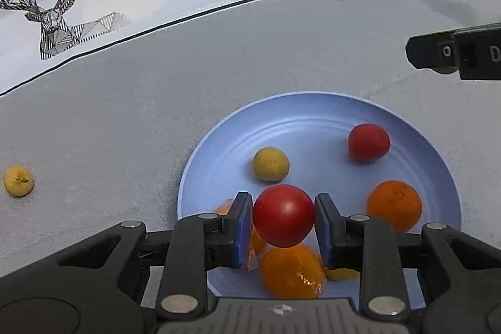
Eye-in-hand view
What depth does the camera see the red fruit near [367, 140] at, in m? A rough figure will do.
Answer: 0.27 metres
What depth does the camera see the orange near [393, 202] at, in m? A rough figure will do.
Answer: 0.23 metres
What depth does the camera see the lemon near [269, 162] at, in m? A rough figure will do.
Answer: 0.25 metres
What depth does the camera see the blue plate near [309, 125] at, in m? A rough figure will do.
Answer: 0.30 metres
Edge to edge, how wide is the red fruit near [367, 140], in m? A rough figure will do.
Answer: 0.03 metres
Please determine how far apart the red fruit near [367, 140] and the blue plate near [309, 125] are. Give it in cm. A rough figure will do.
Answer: 5 centimetres
